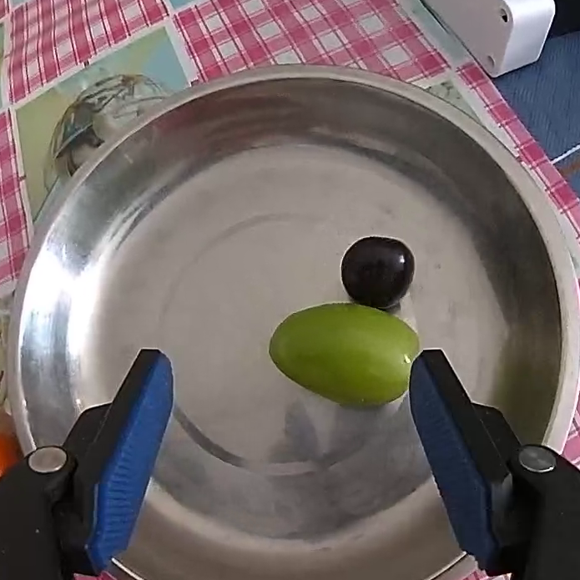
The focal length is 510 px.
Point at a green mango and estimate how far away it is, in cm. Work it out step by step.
Position in the image: (352, 355)
Edges: (328, 397), (358, 304)
Size in the image = √((358 - 328)² + (397 - 304)²) = 98 px
True size ≈ 3.5 cm
Distance from the camera = focal length · true size / size in the image = 510 · 3.5 / 98 = 18.2 cm
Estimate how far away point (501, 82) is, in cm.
23.6
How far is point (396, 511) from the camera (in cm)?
17.2
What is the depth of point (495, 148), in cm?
18.7
